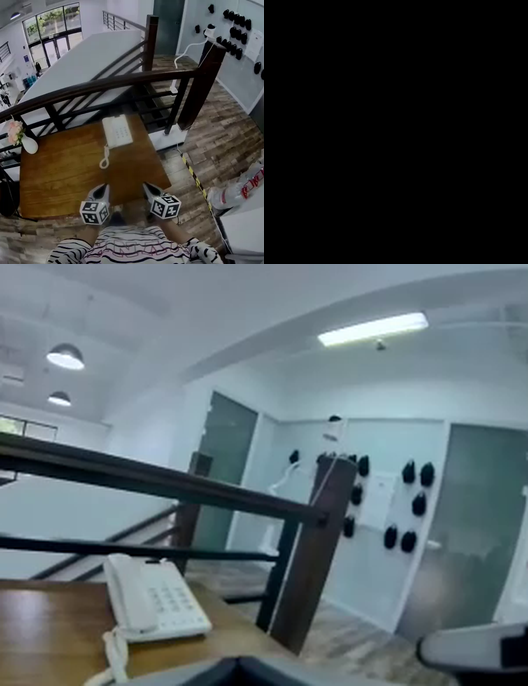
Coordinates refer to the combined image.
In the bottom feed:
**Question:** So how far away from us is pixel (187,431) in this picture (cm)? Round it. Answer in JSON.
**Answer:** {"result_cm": 358}

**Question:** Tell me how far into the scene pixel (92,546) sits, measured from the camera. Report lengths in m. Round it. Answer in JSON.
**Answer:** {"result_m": 0.58}

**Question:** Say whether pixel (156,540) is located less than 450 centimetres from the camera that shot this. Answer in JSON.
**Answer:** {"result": true}

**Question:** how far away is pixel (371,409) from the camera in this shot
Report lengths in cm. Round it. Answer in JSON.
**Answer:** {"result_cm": 359}

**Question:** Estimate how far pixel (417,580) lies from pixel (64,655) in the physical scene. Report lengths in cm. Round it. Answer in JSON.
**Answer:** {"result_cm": 326}

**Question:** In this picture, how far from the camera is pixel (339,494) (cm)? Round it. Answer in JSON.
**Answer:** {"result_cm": 131}

